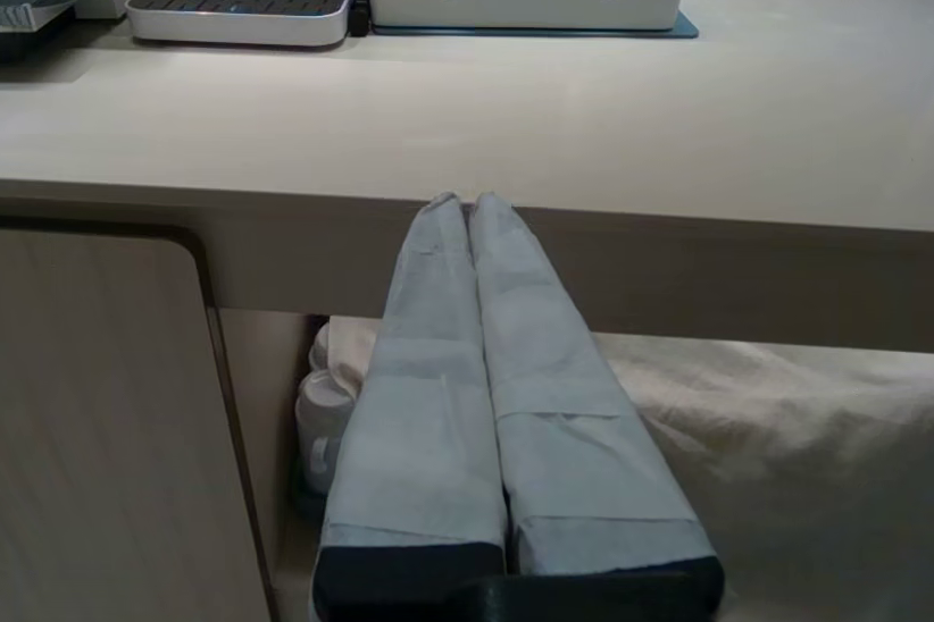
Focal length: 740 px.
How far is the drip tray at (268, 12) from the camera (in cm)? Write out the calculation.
Actual size ≈ 18.7 cm
Edge pixels: (127, 7), (345, 16)
Size in pixels = √((345 − 127)² + (16 − 7)²) = 218 px
Distance from the camera = focal length × actual size / size in pixels = 740 × 18.7 / 218 = 63.5 cm
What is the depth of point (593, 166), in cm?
48.2
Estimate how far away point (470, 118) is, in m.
0.54
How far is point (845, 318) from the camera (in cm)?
47.6
